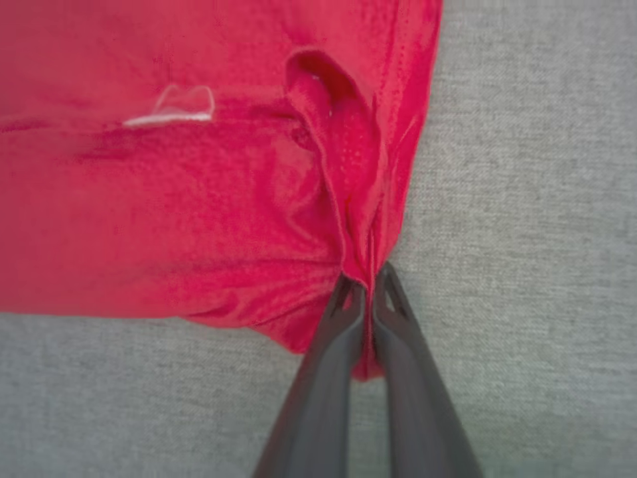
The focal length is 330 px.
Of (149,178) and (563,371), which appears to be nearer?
(563,371)

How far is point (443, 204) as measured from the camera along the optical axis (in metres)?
0.096

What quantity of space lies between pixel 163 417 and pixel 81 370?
1.37 inches

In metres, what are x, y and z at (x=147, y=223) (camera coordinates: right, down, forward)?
(-0.055, -0.005, 0.111)

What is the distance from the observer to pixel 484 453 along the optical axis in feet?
0.297

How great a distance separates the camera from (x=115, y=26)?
0.116m

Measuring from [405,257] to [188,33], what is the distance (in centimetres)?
10.2

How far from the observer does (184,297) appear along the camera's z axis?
0.354 feet

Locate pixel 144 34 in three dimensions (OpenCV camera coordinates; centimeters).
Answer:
(-5.8, -6.9, 11.3)

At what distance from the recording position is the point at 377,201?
0.093 meters

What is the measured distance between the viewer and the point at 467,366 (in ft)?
0.303

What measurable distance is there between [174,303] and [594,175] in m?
0.135

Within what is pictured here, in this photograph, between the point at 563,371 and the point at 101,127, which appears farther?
the point at 101,127

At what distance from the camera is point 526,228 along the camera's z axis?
0.090m

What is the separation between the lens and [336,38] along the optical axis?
10.1cm

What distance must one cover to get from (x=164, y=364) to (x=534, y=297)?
12.0cm
